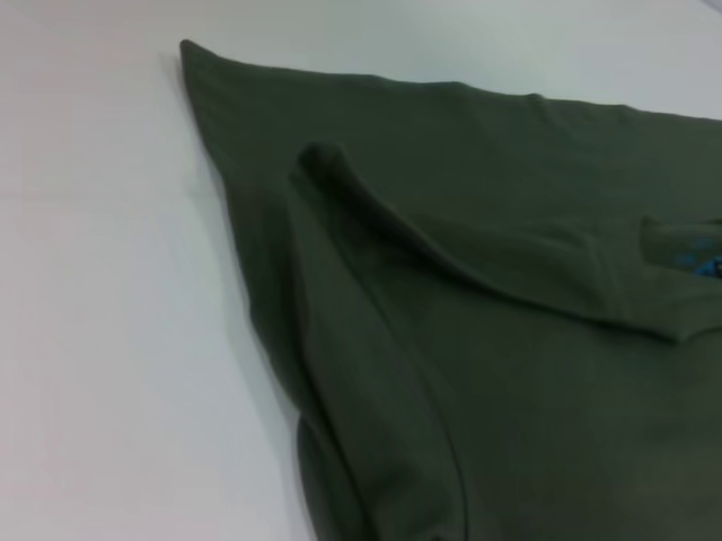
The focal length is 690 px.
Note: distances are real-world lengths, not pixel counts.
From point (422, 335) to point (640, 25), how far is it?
2.167ft

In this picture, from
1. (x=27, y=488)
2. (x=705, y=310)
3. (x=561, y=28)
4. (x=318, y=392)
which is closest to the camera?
(x=27, y=488)

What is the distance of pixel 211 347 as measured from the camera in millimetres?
271

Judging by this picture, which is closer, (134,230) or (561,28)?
(134,230)

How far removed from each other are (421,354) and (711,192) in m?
0.321

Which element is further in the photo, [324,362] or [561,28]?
[561,28]

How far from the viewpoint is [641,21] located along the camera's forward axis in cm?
81.7

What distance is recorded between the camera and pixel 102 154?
34.0cm

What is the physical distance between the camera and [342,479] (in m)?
0.240

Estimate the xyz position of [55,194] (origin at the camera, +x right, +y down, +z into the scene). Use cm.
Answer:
(-13.3, -3.6, 30.9)

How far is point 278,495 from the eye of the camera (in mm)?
230

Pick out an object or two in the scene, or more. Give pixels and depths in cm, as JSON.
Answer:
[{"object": "shirt", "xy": [485, 339], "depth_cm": 31.7}]

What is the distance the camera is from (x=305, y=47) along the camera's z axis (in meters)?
0.504

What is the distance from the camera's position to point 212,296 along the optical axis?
0.291m

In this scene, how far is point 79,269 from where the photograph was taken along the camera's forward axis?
0.278 meters

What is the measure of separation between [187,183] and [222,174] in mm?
23

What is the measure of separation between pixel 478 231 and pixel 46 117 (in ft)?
0.762

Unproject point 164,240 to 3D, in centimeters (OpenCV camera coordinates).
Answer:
(-8.4, -1.5, 30.5)
